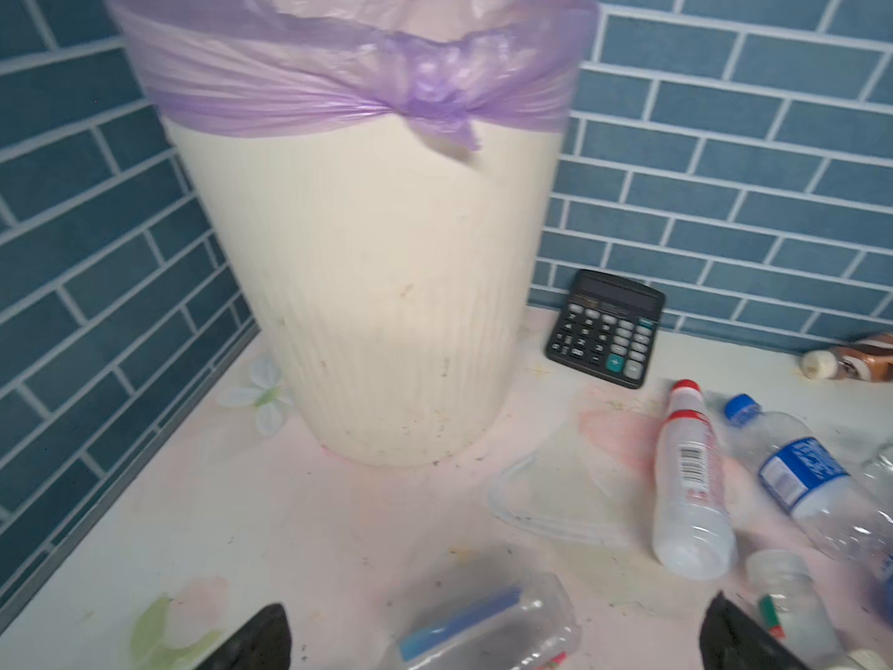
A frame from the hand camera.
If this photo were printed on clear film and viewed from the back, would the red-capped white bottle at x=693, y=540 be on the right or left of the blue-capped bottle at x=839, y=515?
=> right
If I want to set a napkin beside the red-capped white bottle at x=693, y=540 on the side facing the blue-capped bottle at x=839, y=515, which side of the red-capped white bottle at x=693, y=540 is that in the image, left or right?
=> right
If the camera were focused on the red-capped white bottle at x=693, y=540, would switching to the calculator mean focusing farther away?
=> yes
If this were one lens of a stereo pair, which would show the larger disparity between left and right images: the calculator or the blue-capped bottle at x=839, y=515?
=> the blue-capped bottle
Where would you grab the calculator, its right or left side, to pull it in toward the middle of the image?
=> left
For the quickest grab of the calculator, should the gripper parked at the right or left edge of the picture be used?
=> right
